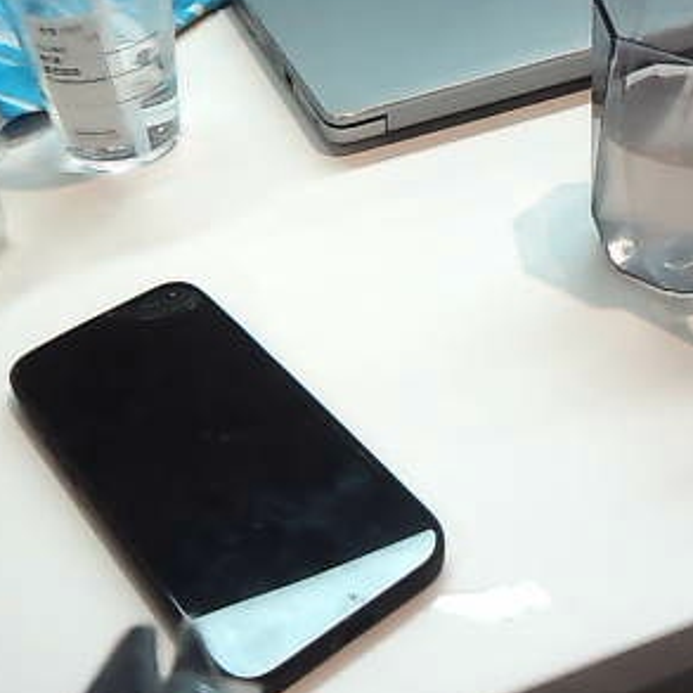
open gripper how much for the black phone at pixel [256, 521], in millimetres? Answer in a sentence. From the image, the width of the black phone at pixel [256, 521] is estimated at 82 mm.
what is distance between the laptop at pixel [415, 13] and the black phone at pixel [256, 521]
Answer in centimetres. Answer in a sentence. The laptop at pixel [415, 13] and the black phone at pixel [256, 521] sit about 31.7 cm from each other.
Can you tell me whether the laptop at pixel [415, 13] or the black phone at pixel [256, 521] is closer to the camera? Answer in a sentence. Comparing how far the laptop at pixel [415, 13] and the black phone at pixel [256, 521] are from the camera, the nearer is the black phone.
